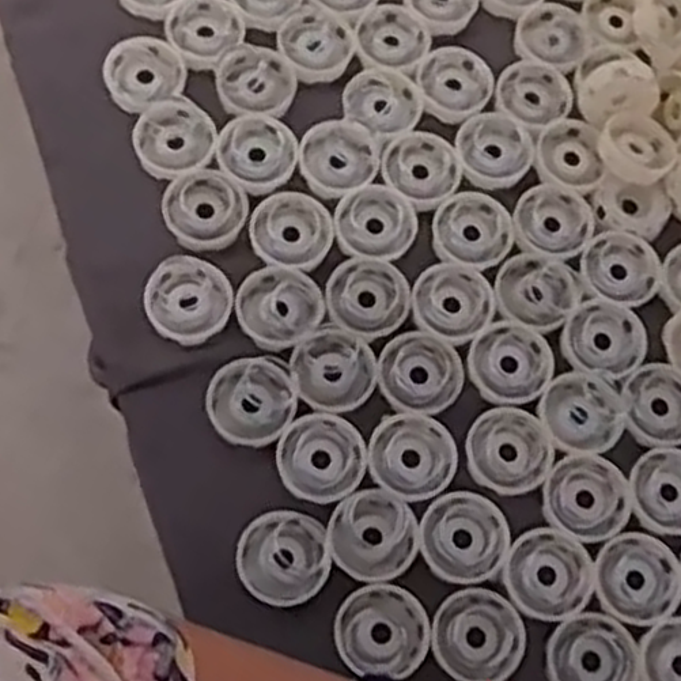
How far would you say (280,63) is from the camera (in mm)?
822

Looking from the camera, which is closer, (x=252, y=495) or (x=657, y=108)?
(x=252, y=495)

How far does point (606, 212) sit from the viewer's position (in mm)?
782

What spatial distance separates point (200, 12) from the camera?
32.76 inches

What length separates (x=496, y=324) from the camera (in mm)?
752

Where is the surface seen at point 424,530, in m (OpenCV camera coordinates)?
(0.057, 0.128, 0.704)

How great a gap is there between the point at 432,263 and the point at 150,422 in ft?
0.77

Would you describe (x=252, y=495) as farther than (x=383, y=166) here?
No

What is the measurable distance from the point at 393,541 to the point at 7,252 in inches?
36.33

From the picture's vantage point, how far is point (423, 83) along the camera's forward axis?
2.698 ft

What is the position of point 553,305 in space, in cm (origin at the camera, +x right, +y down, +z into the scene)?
(15.3, -2.5, 75.8)

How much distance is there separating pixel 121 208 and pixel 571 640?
0.43 m

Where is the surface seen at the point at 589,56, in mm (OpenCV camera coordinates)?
(194, -222, 827)

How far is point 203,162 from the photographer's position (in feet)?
2.60

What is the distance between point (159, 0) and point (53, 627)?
58.2 cm

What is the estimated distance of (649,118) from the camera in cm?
79.2

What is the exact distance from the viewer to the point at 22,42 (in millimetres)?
819

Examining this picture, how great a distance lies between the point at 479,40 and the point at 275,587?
1.483 ft

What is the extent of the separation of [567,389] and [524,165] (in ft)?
0.59

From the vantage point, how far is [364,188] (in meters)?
0.79
